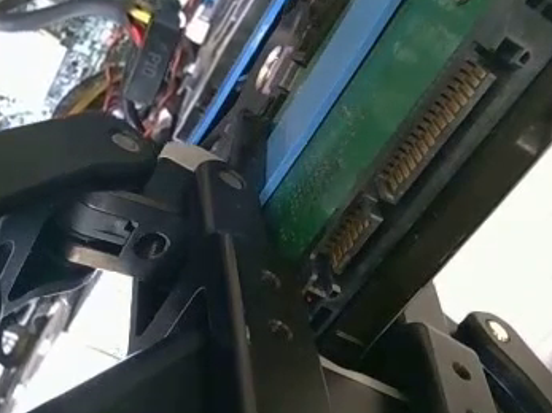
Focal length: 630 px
**Estimate depth: point (61, 210). Measure in mm.**
100 mm.

**Tell me the distance from the viewpoint to point (264, 412). Measure in mm.**
71 mm.

**If I drew a straight line from point (134, 178) to point (400, 364), how long would it be? Measure in mm.**
55 mm.

**How distant is point (264, 412) from point (56, 161)? Measure in mm.**
51 mm.

**dist point (61, 210) to point (158, 192)? Measure in mm.**
19 mm.

**Tell me the distance from the viewpoint to point (158, 192). Measure in mm.**
113 mm.

**Compute the depth of point (56, 161) in camera coordinates. Measure in mm.**
96 mm.

**Depth of point (400, 364) from the viewer? Measure in mm.**
106 mm.

